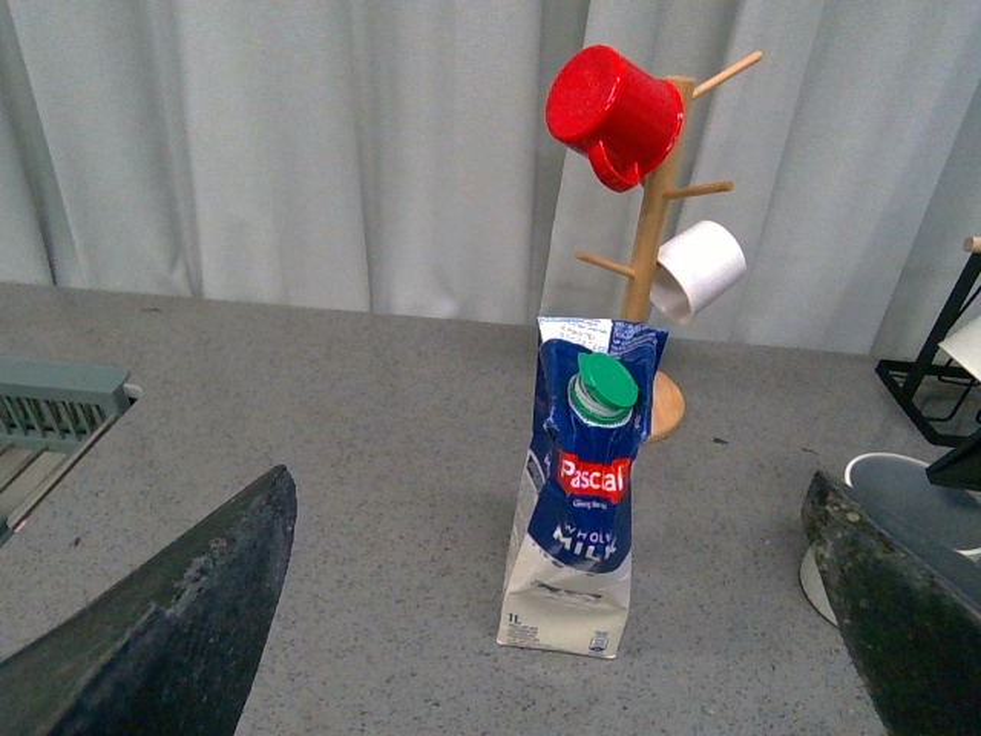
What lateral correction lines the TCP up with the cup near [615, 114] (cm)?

Maybe 7.2 cm right.

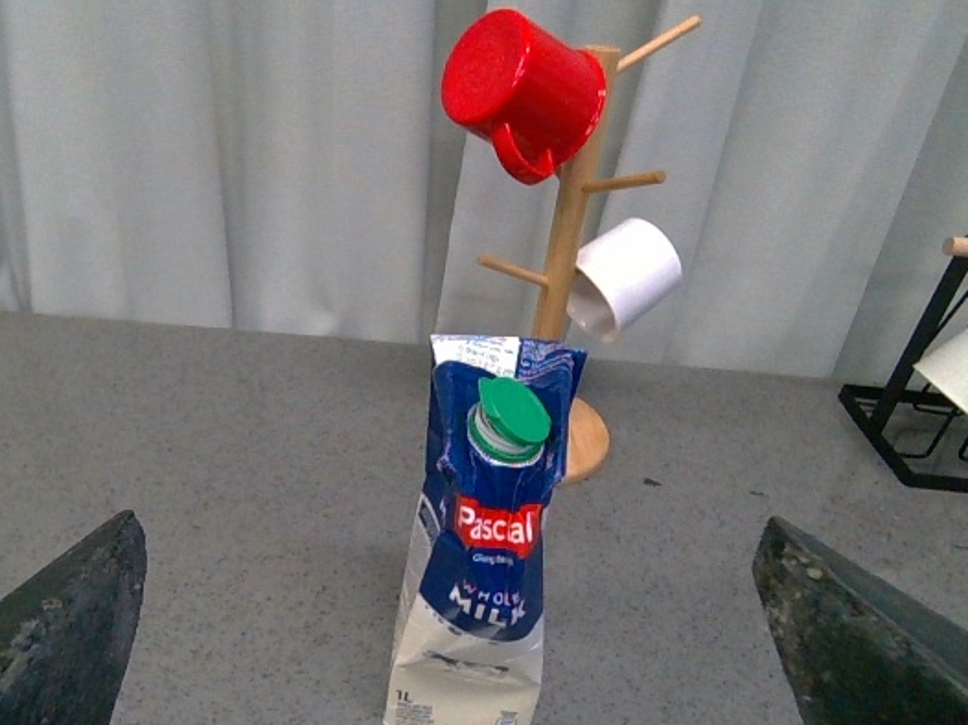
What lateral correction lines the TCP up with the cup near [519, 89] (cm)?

Maybe 6.7 cm right.

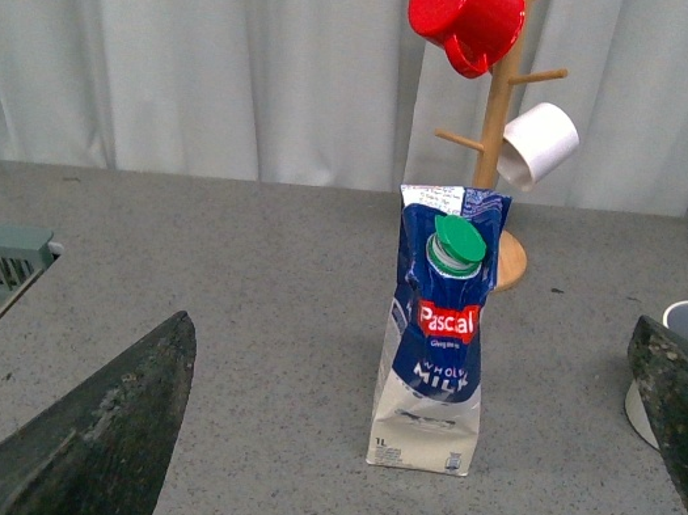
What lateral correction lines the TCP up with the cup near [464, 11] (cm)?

Maybe 6.9 cm right.

